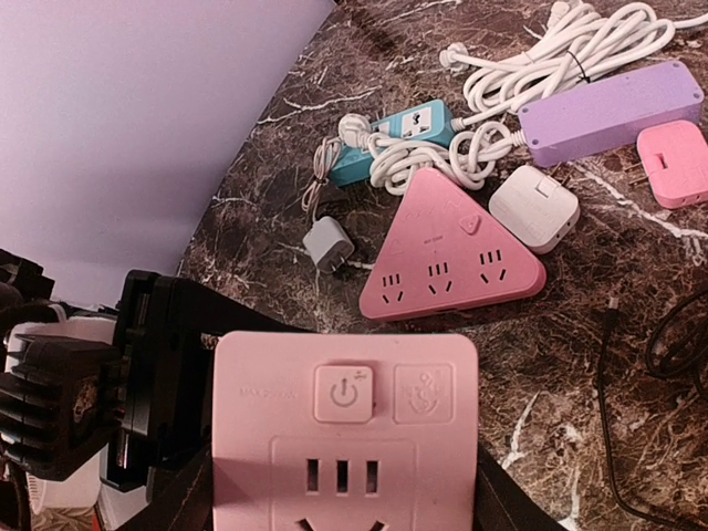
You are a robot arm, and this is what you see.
Q1. Which has the lower depth value, the spot at [282, 111] or the spot at [394, 270]?
Options: the spot at [394, 270] | the spot at [282, 111]
A1. the spot at [394, 270]

Q2. Tell me by how much the spot at [342, 163] is farther from the camera than the spot at [173, 415].
Options: 129 mm | 971 mm | 252 mm | 495 mm
A2. 252 mm

Q3. How far away does the spot at [211, 319] sit from the point where this was shot?
Options: 259 mm | 157 mm
A3. 157 mm

